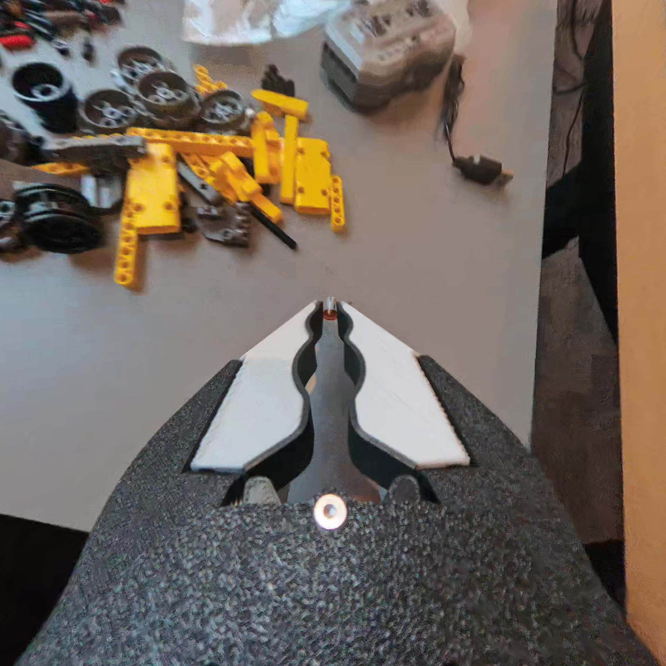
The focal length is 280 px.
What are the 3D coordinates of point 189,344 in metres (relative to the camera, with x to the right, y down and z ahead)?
(-0.081, 0.006, 0.158)

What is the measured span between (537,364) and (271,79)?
1.124 meters

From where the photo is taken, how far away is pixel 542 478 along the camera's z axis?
0.061 meters

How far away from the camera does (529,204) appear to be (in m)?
0.230

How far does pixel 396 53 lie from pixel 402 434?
0.258 metres

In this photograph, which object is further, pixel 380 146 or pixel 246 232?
pixel 380 146

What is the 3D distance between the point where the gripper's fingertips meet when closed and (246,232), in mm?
72

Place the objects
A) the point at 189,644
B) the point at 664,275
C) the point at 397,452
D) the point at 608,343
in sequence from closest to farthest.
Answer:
the point at 189,644
the point at 397,452
the point at 664,275
the point at 608,343

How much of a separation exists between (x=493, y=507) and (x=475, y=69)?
36.1 cm

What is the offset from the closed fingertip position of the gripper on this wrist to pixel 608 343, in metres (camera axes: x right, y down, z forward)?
(1.037, 0.052, 0.897)

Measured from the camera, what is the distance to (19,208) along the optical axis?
13.8cm

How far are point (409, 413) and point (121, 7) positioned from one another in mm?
342

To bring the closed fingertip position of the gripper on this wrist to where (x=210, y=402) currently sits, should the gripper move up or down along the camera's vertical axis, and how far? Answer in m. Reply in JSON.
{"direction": "down", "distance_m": 0.034}

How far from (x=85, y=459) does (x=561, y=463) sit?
120.4 centimetres

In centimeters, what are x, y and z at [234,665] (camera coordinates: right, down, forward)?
(-1.3, 4.3, 3.6)

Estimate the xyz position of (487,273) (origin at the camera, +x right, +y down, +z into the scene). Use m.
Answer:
(0.114, -0.044, 0.206)

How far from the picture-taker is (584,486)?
0.895m

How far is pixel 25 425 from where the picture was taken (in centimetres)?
13.6

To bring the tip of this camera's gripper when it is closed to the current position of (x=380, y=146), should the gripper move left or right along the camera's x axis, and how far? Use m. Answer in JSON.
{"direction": "right", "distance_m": 0.037}

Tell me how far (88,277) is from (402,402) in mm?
183

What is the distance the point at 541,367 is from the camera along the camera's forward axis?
3.207 feet

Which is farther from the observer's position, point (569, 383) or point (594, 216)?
point (569, 383)

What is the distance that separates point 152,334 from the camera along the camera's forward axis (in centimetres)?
15.6

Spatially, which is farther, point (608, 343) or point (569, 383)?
point (608, 343)

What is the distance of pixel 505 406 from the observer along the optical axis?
0.183 metres

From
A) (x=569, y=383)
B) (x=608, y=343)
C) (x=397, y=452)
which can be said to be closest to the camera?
(x=397, y=452)

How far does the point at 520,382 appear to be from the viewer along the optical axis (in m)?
0.189
